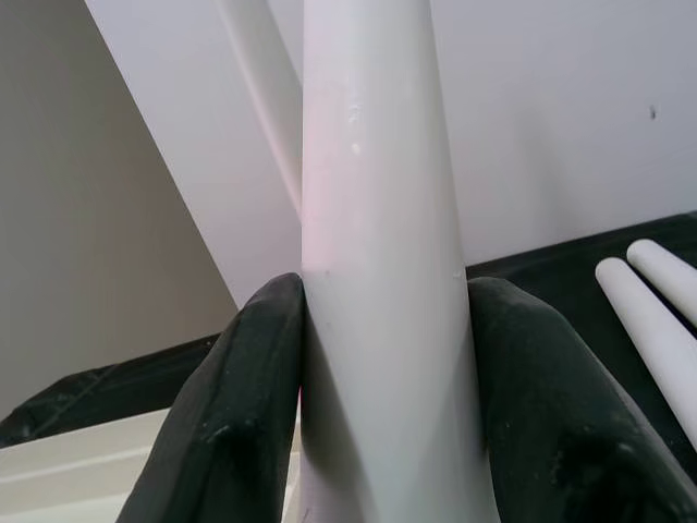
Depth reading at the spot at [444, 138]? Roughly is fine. 9 centimeters
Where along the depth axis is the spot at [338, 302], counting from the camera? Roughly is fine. 8 centimeters
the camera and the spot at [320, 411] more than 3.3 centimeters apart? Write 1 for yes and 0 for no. 1
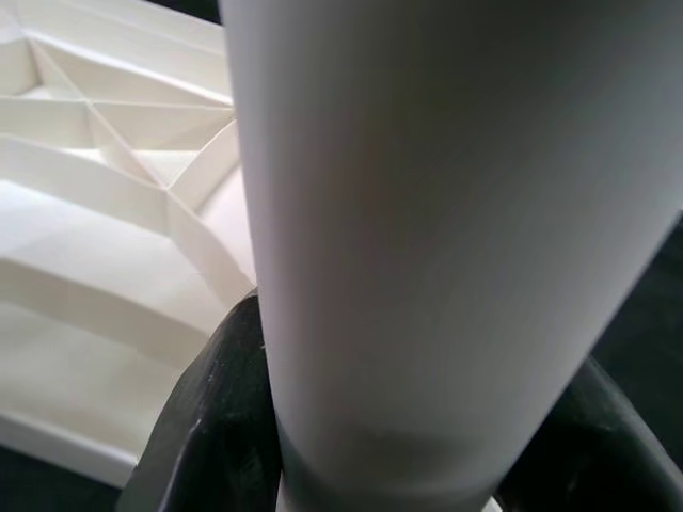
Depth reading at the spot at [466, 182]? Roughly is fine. 4 centimeters
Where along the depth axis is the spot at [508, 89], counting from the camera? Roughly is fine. 4 centimeters
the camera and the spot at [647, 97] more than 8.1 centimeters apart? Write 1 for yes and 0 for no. 0
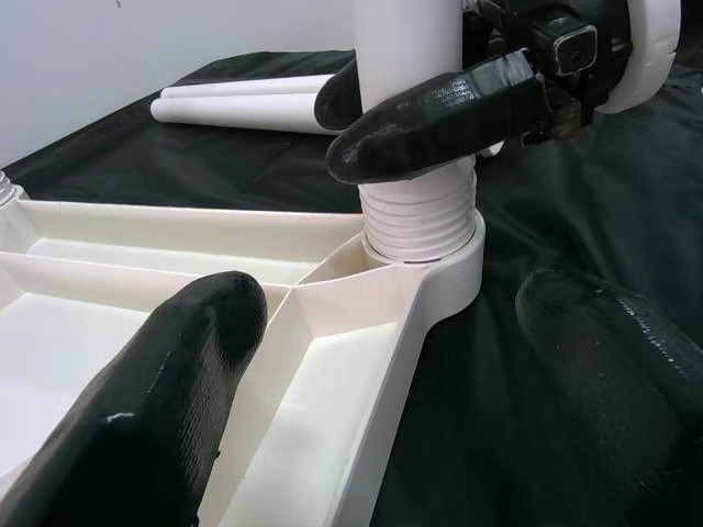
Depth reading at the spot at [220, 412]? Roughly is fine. 8 centimeters
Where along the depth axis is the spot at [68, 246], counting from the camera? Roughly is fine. 29 centimeters
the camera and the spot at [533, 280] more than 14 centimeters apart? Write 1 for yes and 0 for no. 0
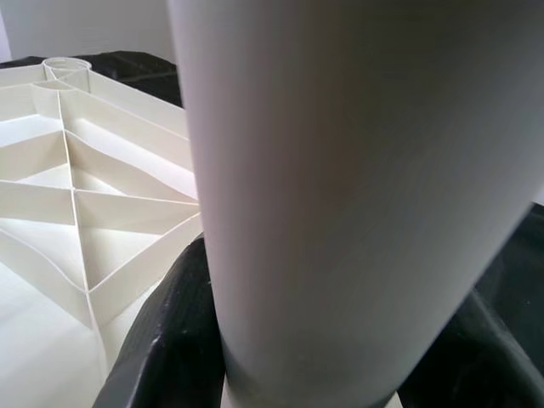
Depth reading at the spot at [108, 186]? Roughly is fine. 27 centimeters
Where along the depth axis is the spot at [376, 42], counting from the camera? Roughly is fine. 4 centimeters
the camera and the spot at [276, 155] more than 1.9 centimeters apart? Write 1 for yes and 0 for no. 1
